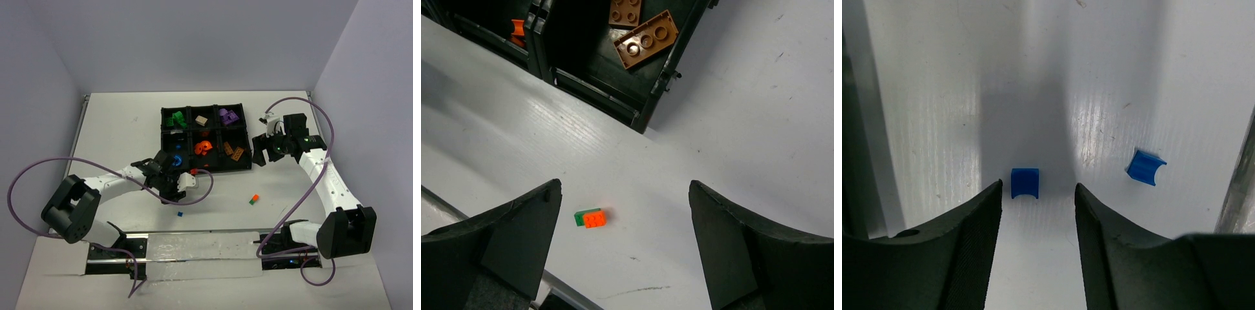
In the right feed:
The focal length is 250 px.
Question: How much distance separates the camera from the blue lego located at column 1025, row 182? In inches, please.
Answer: 5.9 inches

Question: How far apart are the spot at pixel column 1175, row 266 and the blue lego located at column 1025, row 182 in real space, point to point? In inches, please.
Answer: 4.6 inches

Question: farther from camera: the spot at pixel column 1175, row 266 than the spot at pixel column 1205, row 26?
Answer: No

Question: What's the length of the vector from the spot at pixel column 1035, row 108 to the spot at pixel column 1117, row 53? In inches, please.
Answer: 2.1 inches

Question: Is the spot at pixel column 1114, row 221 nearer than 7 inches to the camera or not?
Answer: Yes

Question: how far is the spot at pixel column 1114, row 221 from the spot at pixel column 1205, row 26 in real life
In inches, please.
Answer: 4.6 inches

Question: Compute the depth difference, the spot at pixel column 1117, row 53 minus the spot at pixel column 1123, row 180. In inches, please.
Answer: -0.9 inches

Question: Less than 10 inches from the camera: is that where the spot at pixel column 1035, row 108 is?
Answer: Yes

